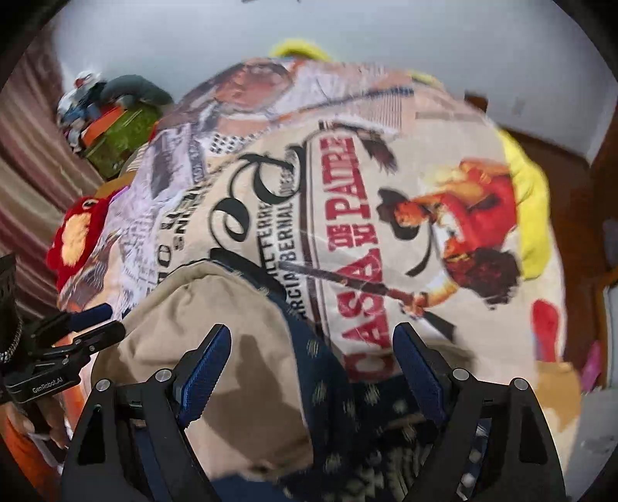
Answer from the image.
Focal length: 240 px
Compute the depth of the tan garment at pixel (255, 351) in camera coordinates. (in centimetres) Approximately 15.1 cm.
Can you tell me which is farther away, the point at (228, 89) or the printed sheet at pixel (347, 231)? The point at (228, 89) is farther.
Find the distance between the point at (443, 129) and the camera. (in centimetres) I'd estimate 24.5 cm.
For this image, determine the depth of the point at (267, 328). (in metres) It's 0.157 m away.
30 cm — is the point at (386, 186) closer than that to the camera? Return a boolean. True
